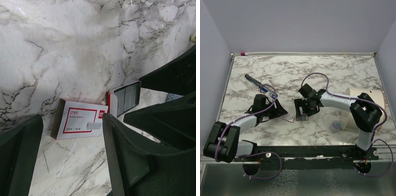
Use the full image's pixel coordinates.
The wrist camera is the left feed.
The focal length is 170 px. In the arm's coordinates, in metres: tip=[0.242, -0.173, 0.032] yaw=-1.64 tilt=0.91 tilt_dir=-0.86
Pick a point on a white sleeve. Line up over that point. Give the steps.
White sleeve: pixel (78, 119)
Going straight down, the gripper lands at: (64, 113)
Gap right in the picture ≈ 0.018 m
Gap up in the picture ≈ -0.012 m
Picture right, in the arm's axes = (cos(yaw), sin(yaw)) = (cos(-1.64), sin(-1.64)) = (-0.069, -0.998)
Picture up, in the arm's axes = (-sin(yaw), cos(yaw)) = (0.998, -0.069)
Move = gap right × picture right + gap up × picture up = 0.018 × (-0.069, -0.998) + (-0.012) × (0.998, -0.069) = (-0.013, -0.017) m
Target = tip + move = (0.242, -0.173) + (-0.013, -0.017) = (0.229, -0.190) m
Length of the move = √((-0.013)² + (-0.017)²) = 0.021 m
Lined up before the move (within 0.02 m)? 0.021 ≥ 0.02, so no
